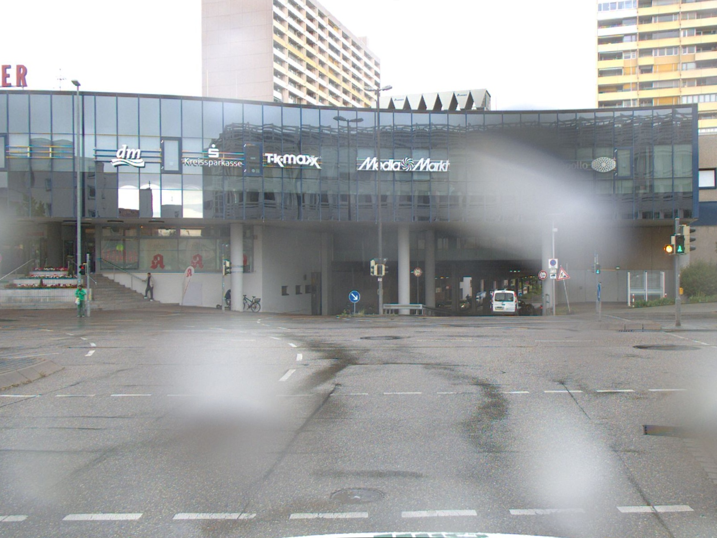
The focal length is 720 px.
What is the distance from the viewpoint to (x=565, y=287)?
5473 cm

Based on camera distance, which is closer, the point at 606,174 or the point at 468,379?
the point at 468,379

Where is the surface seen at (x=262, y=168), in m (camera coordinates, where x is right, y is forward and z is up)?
(-5.91, 44.86, 5.91)

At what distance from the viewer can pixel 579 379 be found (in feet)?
34.7

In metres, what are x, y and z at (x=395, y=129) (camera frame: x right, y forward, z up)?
(2.36, 46.92, 8.63)

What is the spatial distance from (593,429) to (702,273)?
4255 cm

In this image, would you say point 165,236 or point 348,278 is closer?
point 165,236

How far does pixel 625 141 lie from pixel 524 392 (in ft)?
135

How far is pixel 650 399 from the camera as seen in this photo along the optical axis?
340 inches

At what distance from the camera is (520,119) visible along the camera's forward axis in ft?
154

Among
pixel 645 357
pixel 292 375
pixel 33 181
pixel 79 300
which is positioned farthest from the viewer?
pixel 33 181

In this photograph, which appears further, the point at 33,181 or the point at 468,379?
the point at 33,181

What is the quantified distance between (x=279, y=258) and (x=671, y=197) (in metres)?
26.9

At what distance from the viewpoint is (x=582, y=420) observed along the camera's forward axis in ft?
24.1

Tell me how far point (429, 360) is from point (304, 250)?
43548 millimetres

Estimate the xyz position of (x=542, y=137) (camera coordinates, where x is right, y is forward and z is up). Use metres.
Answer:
(12.05, 47.00, 8.22)

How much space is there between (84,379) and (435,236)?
4769 cm

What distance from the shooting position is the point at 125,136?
141 ft

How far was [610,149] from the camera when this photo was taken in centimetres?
4641

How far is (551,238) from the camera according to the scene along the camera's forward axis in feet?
164

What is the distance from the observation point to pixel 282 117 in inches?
1780

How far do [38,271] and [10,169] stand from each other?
5956 millimetres

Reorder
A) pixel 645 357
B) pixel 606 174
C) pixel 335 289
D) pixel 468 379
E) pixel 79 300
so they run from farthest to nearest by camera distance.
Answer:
1. pixel 335 289
2. pixel 606 174
3. pixel 79 300
4. pixel 645 357
5. pixel 468 379
